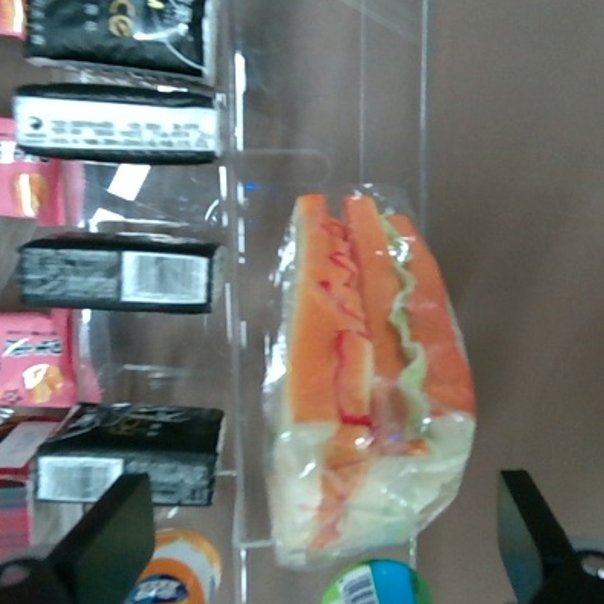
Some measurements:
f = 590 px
**Question:** fingertips to the sandwich at (369,379) under 1.3 cm? Answer yes or no.
**Answer:** No.

